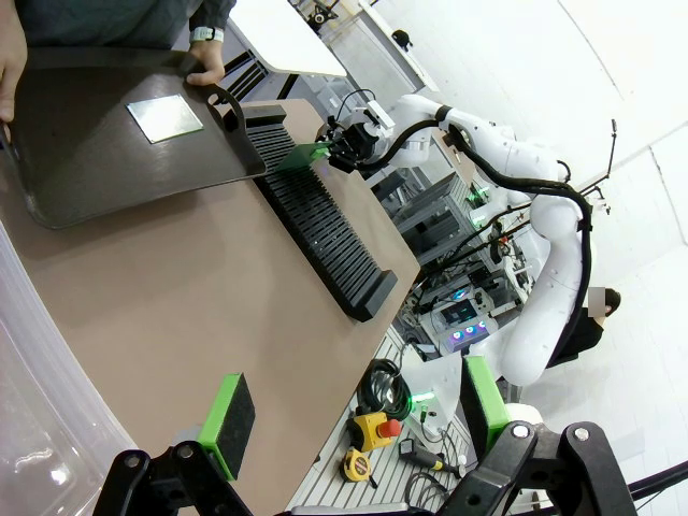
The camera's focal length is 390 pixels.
hey which is further back, the spot at pixel [635, 238] or the spot at pixel [239, 166]
spot at pixel [635, 238]
hey which is further back, the spot at pixel [630, 218] or the spot at pixel [375, 382]
spot at pixel [630, 218]
hey which is further back, the spot at pixel [563, 74] or the spot at pixel [288, 252]
spot at pixel [563, 74]
Can you tell how far the spot at pixel [119, 60] is from the camera, in cm?
48.7
What distance separates the spot at pixel [635, 238] from the spot at pixel [119, 60], in cm?
375.1
Distance, the spot at pixel [630, 218] to the spot at pixel [239, 166], in cm?
345.3
